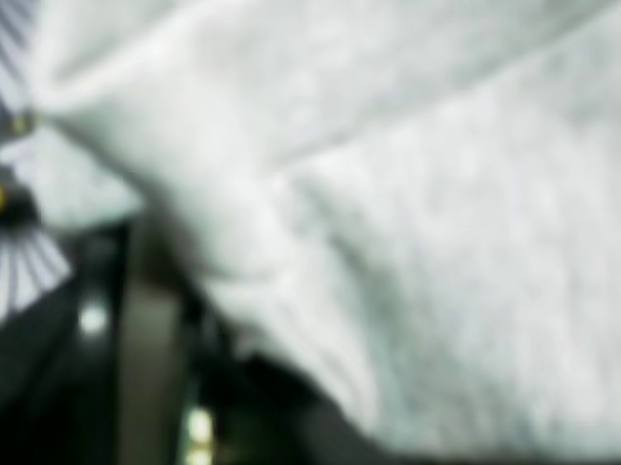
depth to the point at (0, 68):
0.102 meters
the point at (148, 284) → the point at (98, 52) length:
0.034 meters
the point at (325, 10) z-depth:
0.108 meters
the point at (98, 52) depth value:
0.098 meters
the point at (94, 306) depth:
0.094 meters
d(the point at (94, 306), the point at (176, 364)):
0.015 meters
viewer distance to the point at (148, 284):
0.099 meters
distance from camera to the point at (188, 326):
0.100 meters
